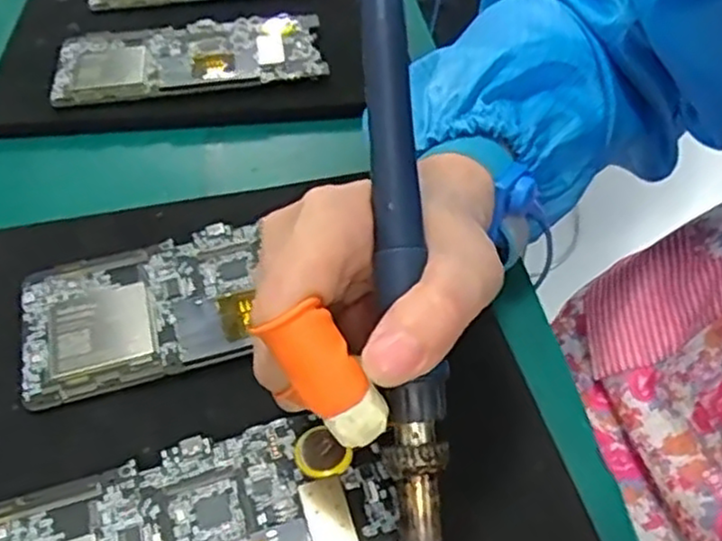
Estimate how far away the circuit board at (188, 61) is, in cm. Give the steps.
Edge pixels: (52, 77), (317, 44)
Actual size ≈ 15.9 cm
Apparent size = √((317 − 52)² + (77 − 44)²) = 267 px
Focal length ≈ 720 px
Distance = focal length × actual size ÷ apparent size = 720 × 15.9 ÷ 267 = 42.9 cm
